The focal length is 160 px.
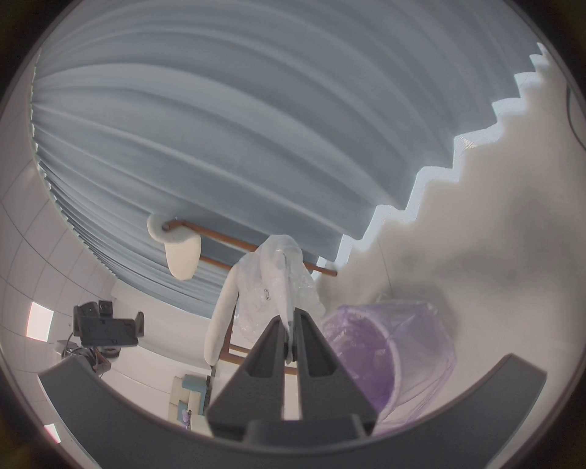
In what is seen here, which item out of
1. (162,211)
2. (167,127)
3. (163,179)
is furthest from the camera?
(162,211)

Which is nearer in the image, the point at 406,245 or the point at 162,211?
the point at 406,245

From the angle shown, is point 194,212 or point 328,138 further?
point 194,212

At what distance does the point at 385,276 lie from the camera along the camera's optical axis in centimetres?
47.9

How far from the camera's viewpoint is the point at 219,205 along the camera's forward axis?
55.6 cm

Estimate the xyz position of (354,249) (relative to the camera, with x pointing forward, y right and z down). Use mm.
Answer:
(647, 265, 57)

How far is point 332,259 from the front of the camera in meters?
0.725

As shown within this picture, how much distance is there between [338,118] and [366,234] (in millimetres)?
427

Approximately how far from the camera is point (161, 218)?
0.421 meters

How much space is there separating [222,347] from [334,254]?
575 mm

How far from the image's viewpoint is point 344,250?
0.691 m

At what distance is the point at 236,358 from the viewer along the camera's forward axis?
0.393m

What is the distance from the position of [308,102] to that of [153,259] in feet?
4.615

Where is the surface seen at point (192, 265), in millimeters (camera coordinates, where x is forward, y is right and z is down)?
(696, -488, 147)

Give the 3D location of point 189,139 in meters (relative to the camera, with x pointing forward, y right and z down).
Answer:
(0.365, -0.298, -0.278)

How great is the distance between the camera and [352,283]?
1.952ft

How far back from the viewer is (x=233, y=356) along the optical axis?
0.389 meters

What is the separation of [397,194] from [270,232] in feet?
1.562

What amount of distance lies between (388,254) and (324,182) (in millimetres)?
331

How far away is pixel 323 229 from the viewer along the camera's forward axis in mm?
671

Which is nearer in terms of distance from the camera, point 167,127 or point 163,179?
point 167,127

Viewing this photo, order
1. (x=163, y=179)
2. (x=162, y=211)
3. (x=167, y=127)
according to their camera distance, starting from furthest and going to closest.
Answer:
(x=162, y=211)
(x=163, y=179)
(x=167, y=127)

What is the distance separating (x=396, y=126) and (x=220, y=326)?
28.43 inches
